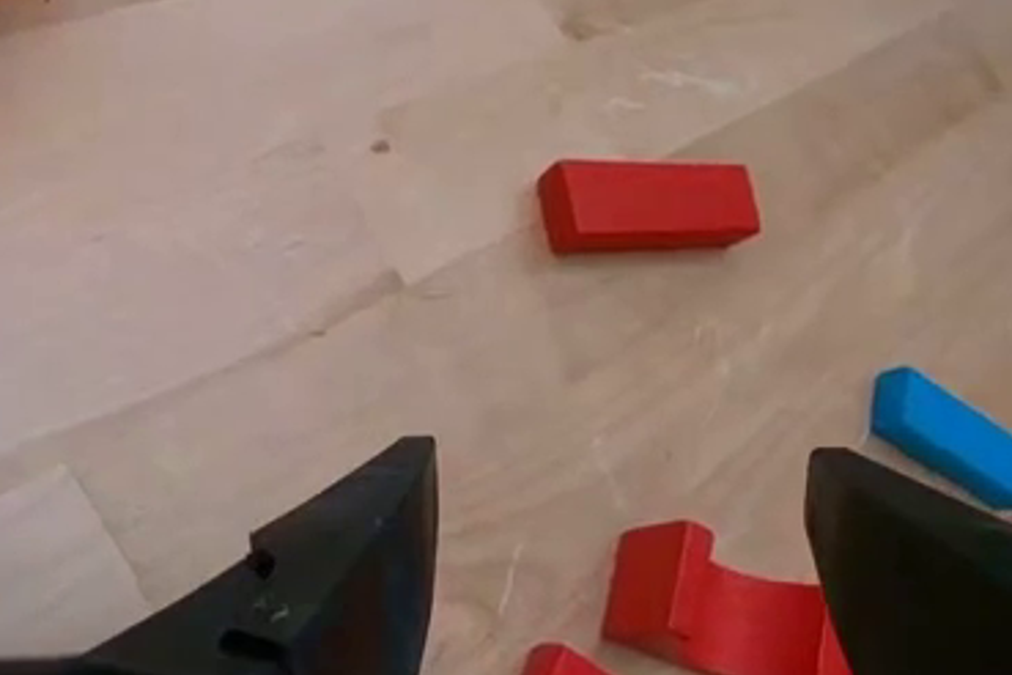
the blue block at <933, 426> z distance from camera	0.319 m
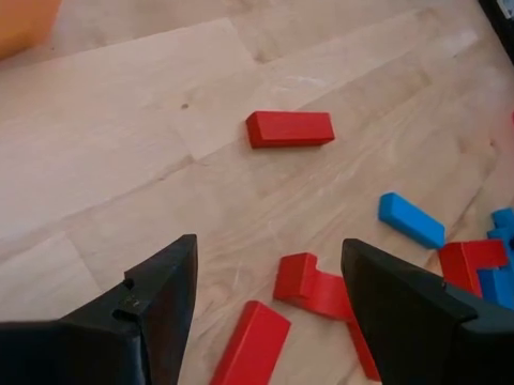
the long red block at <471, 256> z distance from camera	0.341 m
